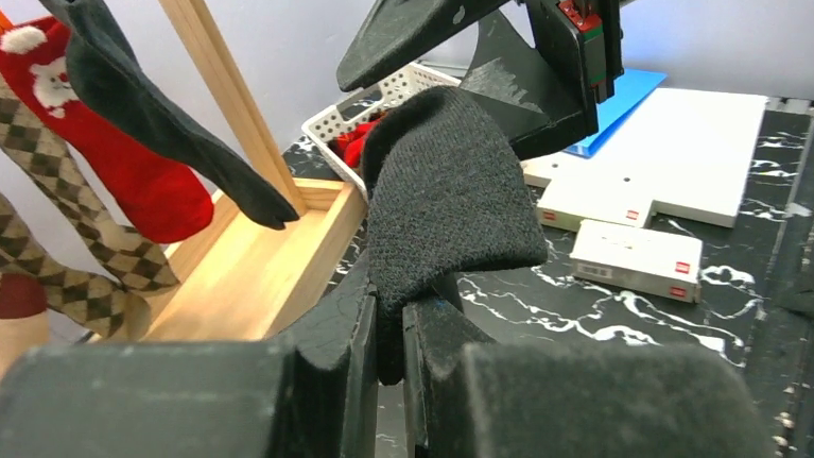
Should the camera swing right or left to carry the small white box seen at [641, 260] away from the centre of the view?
left

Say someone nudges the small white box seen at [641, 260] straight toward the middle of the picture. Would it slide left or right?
left

